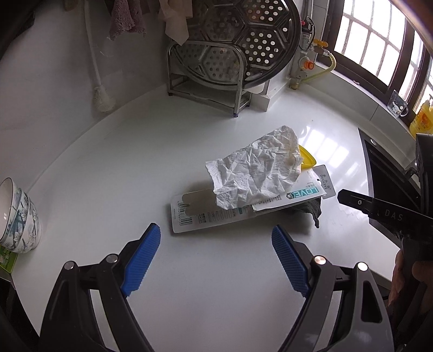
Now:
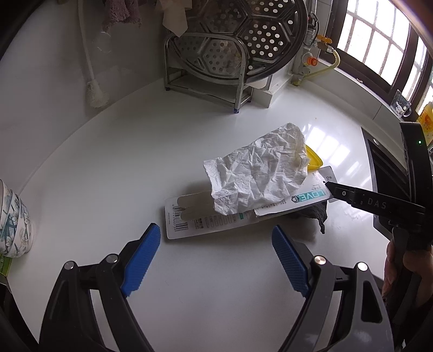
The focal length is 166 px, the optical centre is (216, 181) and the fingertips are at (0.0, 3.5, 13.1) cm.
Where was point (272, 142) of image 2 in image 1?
[268, 144]
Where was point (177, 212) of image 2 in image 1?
[182, 208]
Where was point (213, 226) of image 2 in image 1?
[215, 220]
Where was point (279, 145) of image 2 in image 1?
[275, 146]
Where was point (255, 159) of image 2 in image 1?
[252, 159]
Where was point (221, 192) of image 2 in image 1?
[222, 188]
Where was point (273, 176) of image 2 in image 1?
[269, 174]
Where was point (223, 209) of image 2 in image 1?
[225, 204]
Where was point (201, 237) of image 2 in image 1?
[204, 231]
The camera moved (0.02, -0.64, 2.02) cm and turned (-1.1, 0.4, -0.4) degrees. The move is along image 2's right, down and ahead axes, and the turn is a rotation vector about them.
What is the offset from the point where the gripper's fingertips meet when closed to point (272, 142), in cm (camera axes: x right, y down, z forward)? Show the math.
Match in image 1: (268, 144)
Lens distortion: small
With the camera's turn undone = (268, 144) rotated by (1.1, -0.4, 0.4) degrees = (267, 141)
Parallax in x = 267 - 272 = -5 px, too small to triangulate
Depth ≈ 20.1 cm
Right of the camera ≈ 7.2 cm
Down from the camera ≈ -5.0 cm
From the fingertips = (right, down, depth) - fingertips = (7.2, -5.0, 20.1) - (0.0, 3.5, 13.1) = (7.2, -8.5, 7.0) cm
Would closing now pinch that exact spot? no
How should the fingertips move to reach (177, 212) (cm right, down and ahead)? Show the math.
Match in image 1: (182, 208)
Lens distortion: small
With the camera's turn undone = (182, 208) rotated by (1.1, -0.4, 0.4) degrees = (181, 205)
Parallax in y = 205 - 212 = -7 px, too small to triangulate
Depth ≈ 19.2 cm
Right of the camera = (x - centre x) * depth / focal length = (177 - 216) * 19.2 / 166 = -4.5 cm
Down from the camera = (y - centre y) * depth / focal length = (212 - 181) * 19.2 / 166 = 3.6 cm
From the fingertips = (right, down, depth) - fingertips = (-4.5, 3.6, 19.2) - (0.0, 3.5, 13.1) = (-4.5, 0.1, 6.1) cm
Would closing now pinch that exact spot? no
